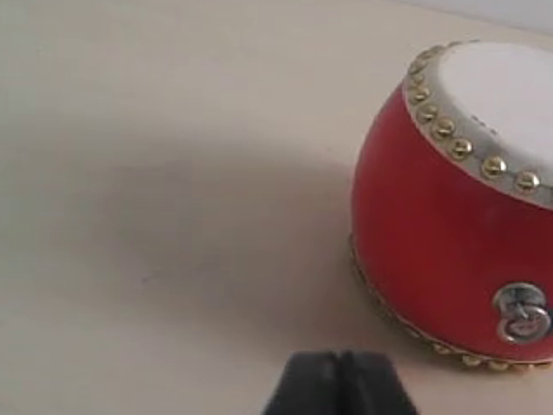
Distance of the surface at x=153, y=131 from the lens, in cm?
44.7 centimeters
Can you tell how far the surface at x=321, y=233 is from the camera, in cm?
41.2 centimeters
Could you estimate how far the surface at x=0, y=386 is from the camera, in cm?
31.0 centimeters
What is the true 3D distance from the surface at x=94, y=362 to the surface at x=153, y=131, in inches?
6.1 inches
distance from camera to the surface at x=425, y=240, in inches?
12.9 inches
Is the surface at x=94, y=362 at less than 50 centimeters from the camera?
yes
